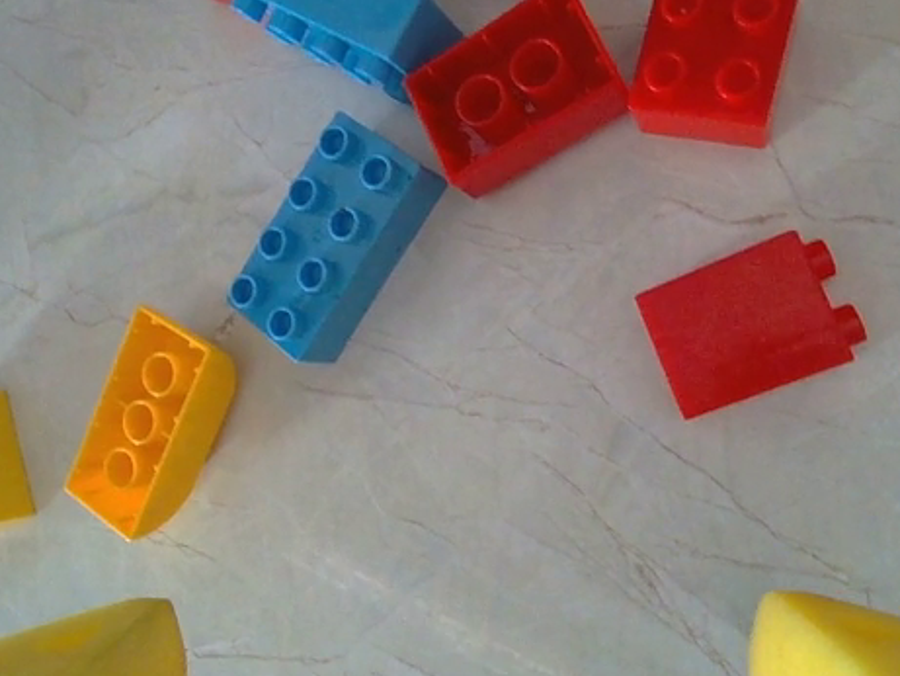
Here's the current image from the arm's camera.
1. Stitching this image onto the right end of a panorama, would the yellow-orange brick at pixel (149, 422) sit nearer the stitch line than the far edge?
Yes
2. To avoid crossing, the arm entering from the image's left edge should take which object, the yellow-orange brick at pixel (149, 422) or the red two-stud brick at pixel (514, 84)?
The yellow-orange brick
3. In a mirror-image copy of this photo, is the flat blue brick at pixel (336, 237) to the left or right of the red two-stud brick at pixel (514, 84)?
Right
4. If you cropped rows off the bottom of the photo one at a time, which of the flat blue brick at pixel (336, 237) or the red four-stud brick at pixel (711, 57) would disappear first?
The flat blue brick
